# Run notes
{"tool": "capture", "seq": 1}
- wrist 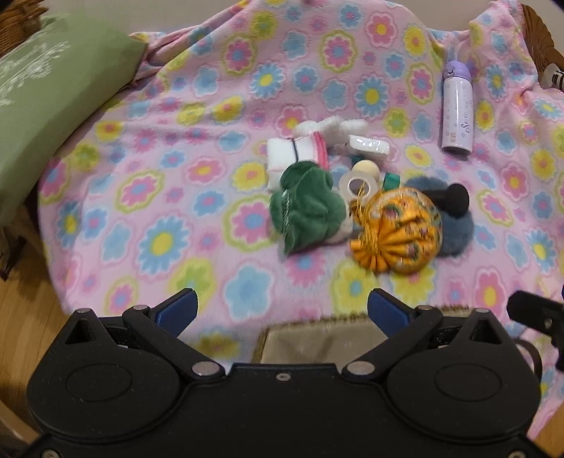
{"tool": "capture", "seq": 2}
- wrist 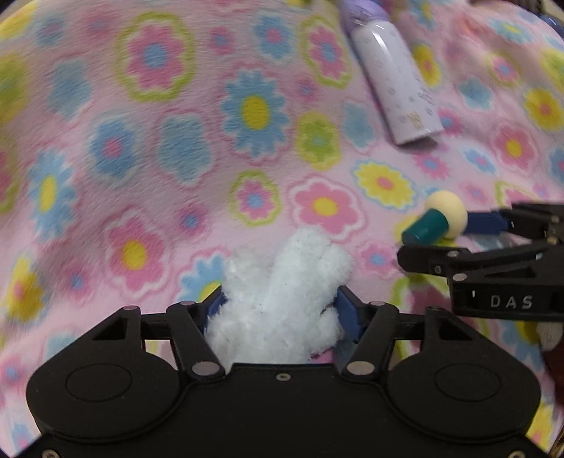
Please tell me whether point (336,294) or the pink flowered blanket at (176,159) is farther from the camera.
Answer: the pink flowered blanket at (176,159)
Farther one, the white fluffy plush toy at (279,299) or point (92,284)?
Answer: point (92,284)
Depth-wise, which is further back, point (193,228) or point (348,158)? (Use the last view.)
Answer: point (348,158)
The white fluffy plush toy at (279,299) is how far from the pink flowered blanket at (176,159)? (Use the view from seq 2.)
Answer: about 14.0 centimeters
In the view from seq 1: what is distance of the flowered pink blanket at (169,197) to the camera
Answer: about 31.2 centimeters
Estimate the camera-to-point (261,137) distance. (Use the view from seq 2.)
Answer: about 21.9 centimeters
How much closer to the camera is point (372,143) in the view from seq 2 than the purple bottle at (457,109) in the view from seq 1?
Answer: 10.2 centimeters
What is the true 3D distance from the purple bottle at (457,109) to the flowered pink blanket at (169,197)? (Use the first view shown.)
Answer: about 50.8 centimeters
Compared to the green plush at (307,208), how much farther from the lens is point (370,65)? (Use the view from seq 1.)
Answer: about 15.3 centimeters
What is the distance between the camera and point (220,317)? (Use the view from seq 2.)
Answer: about 11.6 centimeters
